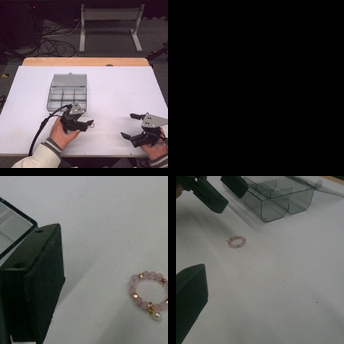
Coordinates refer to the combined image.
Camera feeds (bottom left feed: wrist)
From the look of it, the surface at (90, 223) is 0.185 metres from the camera.
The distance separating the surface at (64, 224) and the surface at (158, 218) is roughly 0.069 metres.
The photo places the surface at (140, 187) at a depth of 0.199 metres.
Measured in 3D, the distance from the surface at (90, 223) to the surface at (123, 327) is 0.078 metres.
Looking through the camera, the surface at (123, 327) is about 0.147 metres away.
